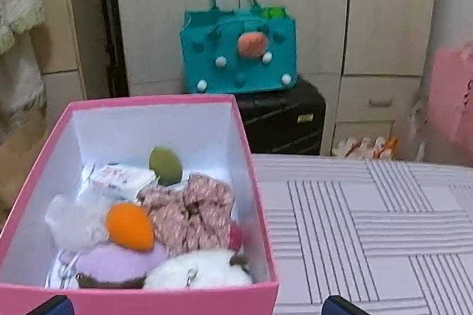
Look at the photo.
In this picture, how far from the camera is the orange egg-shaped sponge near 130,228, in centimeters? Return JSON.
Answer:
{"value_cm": 34.2}
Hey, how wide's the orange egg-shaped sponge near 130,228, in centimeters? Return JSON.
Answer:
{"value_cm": 4.3}
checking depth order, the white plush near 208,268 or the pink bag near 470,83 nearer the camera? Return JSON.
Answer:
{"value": "white plush"}
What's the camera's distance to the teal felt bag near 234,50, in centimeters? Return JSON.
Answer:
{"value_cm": 92.1}
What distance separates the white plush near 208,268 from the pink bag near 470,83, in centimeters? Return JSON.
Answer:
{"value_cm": 102.6}
